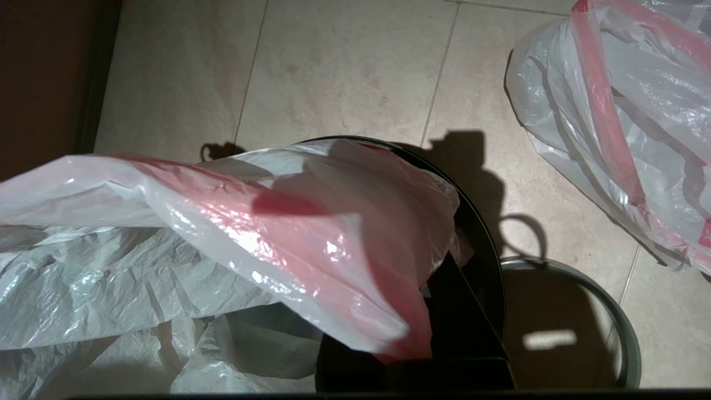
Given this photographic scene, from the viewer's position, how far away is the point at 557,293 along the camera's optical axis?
474mm

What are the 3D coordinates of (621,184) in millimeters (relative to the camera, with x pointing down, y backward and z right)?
(-16, -358, 267)

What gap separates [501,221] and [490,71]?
0.669ft

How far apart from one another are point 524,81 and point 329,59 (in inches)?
10.92

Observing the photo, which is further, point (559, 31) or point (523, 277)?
point (523, 277)

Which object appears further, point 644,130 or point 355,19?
point 355,19

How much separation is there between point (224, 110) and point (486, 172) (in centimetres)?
42.3

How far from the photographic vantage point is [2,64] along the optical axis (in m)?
0.512

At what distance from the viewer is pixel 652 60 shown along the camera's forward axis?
30.2cm

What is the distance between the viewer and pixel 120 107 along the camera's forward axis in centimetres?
64.5

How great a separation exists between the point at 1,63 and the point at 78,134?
146 millimetres

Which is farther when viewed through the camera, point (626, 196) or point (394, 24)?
point (394, 24)

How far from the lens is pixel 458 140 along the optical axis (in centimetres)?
50.0

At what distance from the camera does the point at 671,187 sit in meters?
0.374

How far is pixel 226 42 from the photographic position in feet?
1.930

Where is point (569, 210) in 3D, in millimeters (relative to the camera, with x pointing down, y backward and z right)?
(14, -471, 281)

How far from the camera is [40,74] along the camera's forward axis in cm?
55.6
